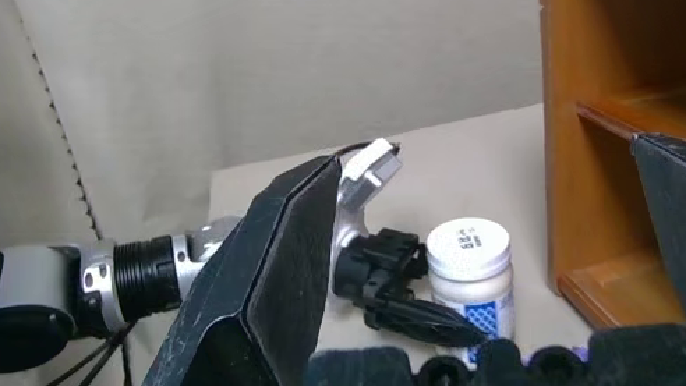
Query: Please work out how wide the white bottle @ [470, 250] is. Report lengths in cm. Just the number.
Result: 5.6
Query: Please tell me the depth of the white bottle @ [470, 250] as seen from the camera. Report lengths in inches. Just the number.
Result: 14.1
